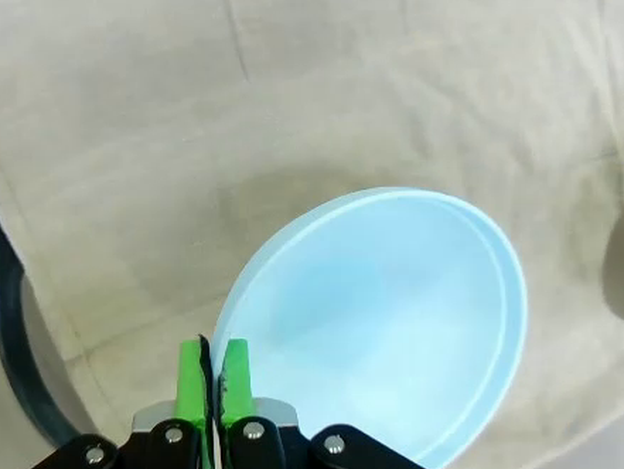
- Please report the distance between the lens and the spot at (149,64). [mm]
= 180
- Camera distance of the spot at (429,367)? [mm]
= 186
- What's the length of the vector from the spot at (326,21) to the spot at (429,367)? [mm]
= 141
